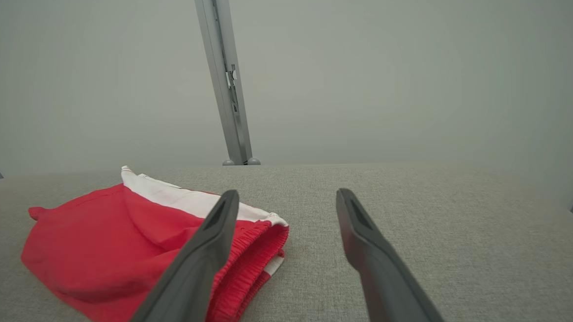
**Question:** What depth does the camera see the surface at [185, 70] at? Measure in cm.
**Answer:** ~62.5 cm.

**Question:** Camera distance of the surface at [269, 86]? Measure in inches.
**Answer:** ~24.7 in.

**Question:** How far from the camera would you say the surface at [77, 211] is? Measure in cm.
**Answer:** ~28.8 cm.

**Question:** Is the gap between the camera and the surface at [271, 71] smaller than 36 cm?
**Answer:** No.

